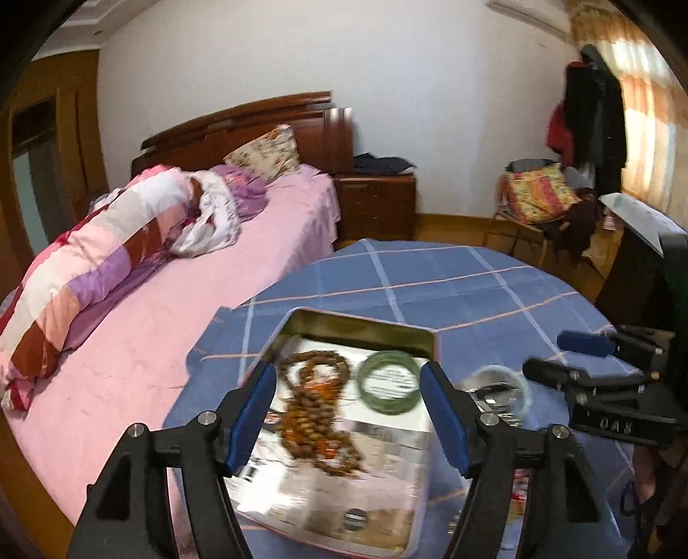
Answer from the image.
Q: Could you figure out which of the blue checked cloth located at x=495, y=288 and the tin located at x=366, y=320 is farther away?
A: the blue checked cloth
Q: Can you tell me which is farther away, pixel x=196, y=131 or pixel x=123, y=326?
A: pixel x=196, y=131
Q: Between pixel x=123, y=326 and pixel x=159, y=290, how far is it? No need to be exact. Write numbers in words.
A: sixteen centimetres
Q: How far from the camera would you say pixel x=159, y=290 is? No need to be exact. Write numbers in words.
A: sixty-five centimetres
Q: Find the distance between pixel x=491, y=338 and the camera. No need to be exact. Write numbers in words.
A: twenty-eight centimetres
